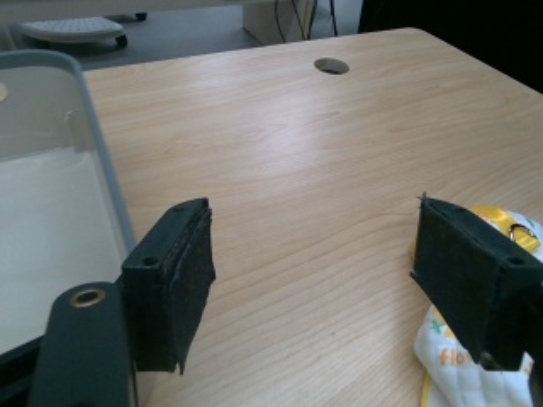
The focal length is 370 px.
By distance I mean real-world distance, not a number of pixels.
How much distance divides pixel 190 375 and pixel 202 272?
0.152 m

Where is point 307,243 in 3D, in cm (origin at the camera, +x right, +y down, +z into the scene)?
(2.9, 3.1, 28.9)

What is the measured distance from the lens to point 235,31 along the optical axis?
192.9 centimetres

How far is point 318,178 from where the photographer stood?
344 millimetres

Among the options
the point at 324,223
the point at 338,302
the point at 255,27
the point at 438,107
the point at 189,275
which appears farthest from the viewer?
the point at 255,27

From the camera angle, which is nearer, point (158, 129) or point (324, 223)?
point (324, 223)

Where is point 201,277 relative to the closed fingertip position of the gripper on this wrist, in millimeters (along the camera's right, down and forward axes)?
(-28, 10, -25)

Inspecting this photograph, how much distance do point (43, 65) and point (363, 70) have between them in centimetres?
39.0

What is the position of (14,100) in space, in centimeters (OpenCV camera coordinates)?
(-20.5, -8.2, 29.5)

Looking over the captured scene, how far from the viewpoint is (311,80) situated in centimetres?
47.7

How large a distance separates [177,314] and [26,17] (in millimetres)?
1421

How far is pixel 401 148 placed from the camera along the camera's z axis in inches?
15.38

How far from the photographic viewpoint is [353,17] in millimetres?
1748

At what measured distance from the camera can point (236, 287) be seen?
0.257 metres

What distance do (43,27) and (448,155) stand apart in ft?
5.897

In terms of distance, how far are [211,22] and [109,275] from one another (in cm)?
200.4

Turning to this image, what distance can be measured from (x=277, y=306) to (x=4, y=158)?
0.882 ft

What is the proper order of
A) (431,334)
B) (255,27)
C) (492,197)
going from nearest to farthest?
(431,334), (492,197), (255,27)

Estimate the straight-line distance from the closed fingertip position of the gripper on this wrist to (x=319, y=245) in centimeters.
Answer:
18.0

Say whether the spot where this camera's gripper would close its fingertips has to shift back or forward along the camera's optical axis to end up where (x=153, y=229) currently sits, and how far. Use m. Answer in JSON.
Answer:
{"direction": "back", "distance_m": 0.032}

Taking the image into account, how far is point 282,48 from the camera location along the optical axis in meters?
0.538

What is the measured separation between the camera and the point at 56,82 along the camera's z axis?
0.294 metres

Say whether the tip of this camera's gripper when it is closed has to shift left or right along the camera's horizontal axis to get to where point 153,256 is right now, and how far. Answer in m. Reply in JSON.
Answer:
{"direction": "left", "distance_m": 0.034}

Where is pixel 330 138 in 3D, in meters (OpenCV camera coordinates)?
(0.062, -0.069, 0.391)

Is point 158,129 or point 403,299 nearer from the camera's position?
point 403,299

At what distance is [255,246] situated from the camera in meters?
0.282

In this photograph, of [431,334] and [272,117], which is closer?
[431,334]
